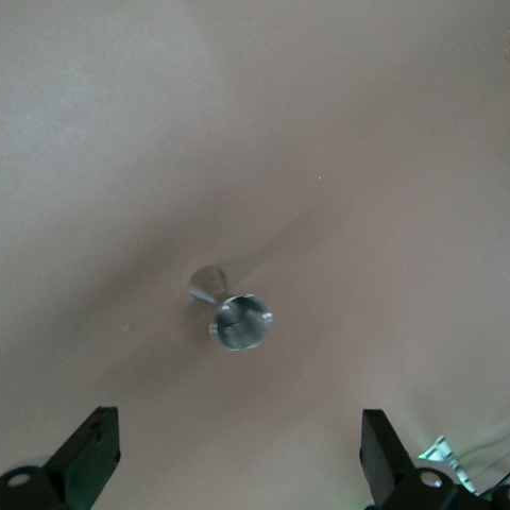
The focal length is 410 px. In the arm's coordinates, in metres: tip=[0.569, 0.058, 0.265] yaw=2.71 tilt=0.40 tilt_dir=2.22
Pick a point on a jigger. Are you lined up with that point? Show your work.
Jigger: at (241, 321)
Spot straight below the gripper: (161, 255)
Gap right in the image ≈ 0.054 m
Gap up in the image ≈ -0.043 m
Image right, in the arm's axes = (cos(yaw), sin(yaw)) = (cos(2.71), sin(2.71)) = (-0.908, 0.418)
Image up, in the arm's axes = (-sin(yaw), cos(yaw)) = (-0.418, -0.908)
Move = gap right · image right + gap up · image up = 0.054 · (-0.908, 0.418) + (-0.043) · (-0.418, -0.908) = (-0.031, 0.062) m
Target = tip + move = (0.569, 0.058) + (-0.031, 0.062) = (0.538, 0.120) m
Distance to move = √((-0.031)² + 0.062²) = 0.069 m
Lined up (within 0.02 m)? 0.069 ≥ 0.02, so no
